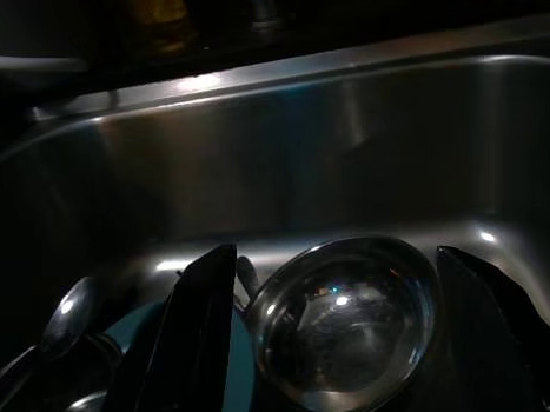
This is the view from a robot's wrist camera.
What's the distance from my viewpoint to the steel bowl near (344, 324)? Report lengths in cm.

37.5 centimetres or so.

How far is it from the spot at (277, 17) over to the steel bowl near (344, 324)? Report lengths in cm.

About 28.8 centimetres, straight-line.

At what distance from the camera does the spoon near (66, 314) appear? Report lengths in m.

Its depth is about 0.369 metres.

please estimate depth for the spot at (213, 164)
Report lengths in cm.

Roughly 46.0 centimetres from the viewpoint.

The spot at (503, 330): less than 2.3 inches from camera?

no

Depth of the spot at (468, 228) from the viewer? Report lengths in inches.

Looks like 17.2 inches.

